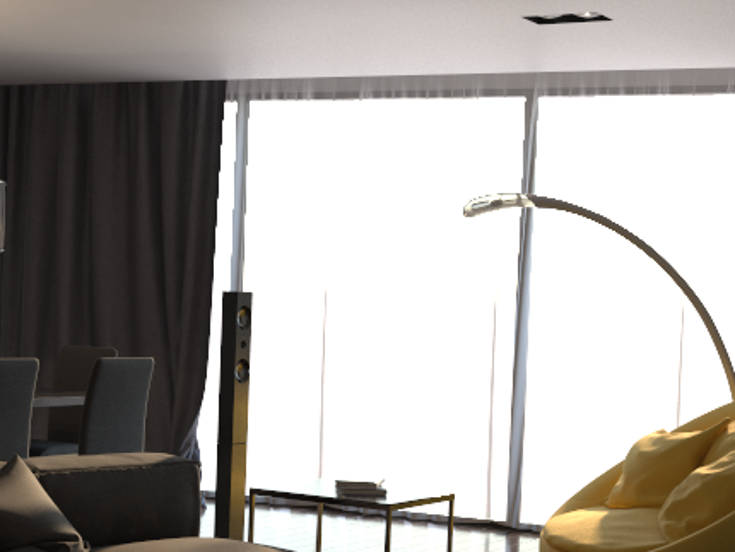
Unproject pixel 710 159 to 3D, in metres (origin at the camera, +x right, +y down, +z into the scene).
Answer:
(1.83, -0.62, 7.98)

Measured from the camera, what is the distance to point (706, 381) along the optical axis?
25.8ft

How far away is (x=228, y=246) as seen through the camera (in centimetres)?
930

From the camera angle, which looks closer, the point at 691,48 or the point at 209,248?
the point at 691,48

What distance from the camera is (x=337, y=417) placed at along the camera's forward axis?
351 inches

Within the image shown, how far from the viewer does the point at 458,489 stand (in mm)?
8561

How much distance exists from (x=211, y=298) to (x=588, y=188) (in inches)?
96.5

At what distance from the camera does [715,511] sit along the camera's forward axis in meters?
5.39

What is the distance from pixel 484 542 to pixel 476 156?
2.19 meters

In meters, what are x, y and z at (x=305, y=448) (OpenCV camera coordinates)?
(-0.37, 1.04, 9.05)

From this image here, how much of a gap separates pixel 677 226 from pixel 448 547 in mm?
3174

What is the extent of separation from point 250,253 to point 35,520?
4838mm

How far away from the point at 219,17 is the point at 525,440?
2.96 metres

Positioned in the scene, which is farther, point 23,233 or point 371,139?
point 23,233

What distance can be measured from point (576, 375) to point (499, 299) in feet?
2.05

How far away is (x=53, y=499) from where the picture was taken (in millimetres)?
4931

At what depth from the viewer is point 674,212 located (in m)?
8.07

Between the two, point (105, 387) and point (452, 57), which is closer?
point (105, 387)

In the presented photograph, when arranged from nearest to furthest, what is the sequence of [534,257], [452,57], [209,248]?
[452,57], [534,257], [209,248]

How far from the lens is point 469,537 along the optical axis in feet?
26.6

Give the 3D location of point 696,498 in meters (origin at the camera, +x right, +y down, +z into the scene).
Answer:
(1.22, 0.82, 5.48)

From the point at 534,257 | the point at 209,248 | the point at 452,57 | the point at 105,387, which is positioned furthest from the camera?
the point at 209,248

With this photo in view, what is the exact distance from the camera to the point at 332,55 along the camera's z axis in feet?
25.5
